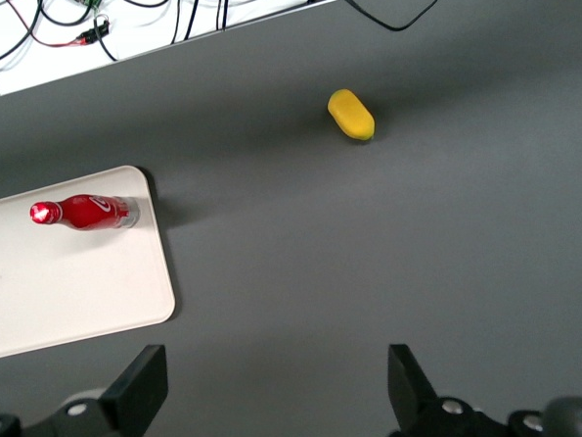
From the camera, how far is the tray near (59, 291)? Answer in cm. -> 65.2
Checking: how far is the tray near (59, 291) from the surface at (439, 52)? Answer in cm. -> 74.3
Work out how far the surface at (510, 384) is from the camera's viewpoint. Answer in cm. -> 57.2
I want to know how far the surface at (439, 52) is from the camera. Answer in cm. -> 58.0
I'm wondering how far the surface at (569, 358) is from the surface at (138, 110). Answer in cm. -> 79.1
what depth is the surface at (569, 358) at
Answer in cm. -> 56.3
